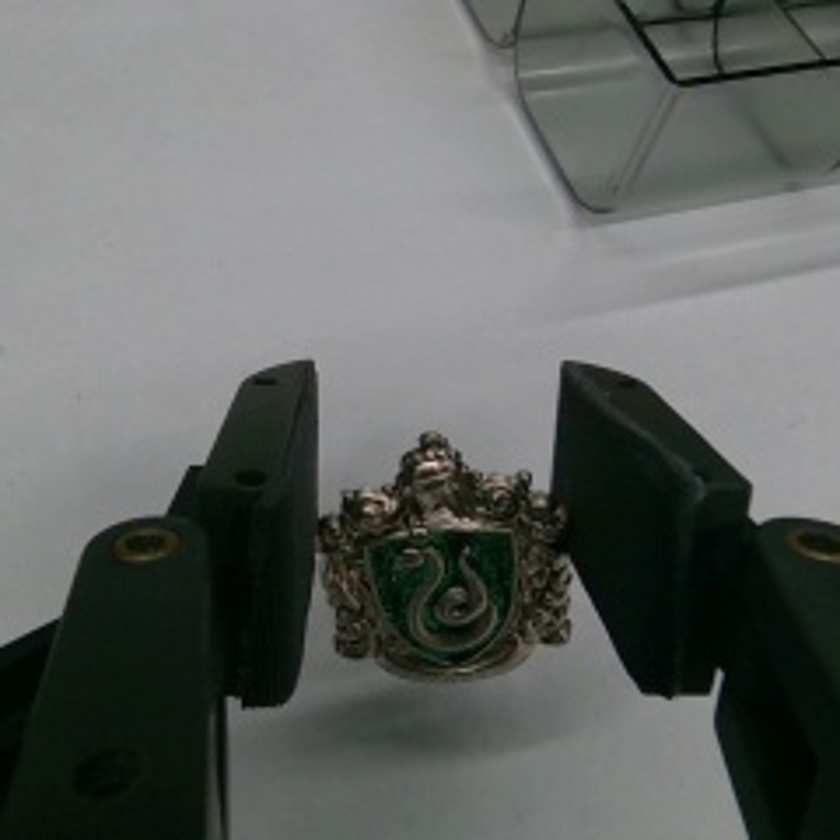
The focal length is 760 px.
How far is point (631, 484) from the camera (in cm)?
8.6
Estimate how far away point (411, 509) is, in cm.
9.7
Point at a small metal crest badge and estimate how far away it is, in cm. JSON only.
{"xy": [442, 568], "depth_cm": 9.7}
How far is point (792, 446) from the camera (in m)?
0.159
